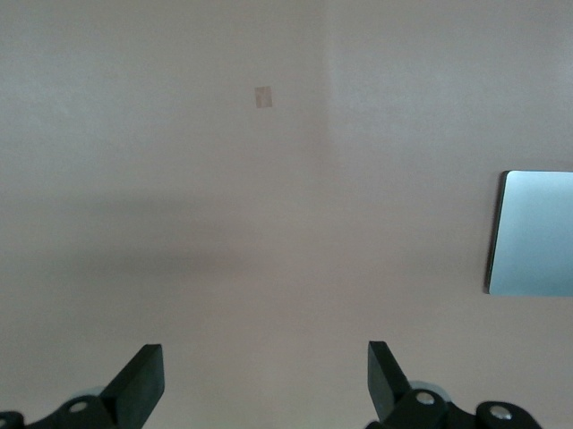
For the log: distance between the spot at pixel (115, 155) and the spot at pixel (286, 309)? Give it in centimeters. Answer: 37.0
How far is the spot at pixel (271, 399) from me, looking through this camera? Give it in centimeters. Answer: 62.6
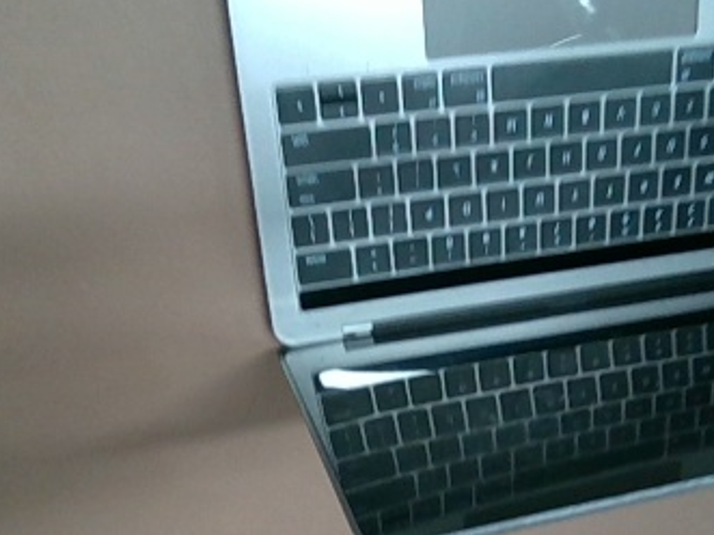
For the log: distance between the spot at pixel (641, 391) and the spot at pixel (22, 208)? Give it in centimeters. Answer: 27.0
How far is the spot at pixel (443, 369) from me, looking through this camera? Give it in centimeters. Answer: 35.4
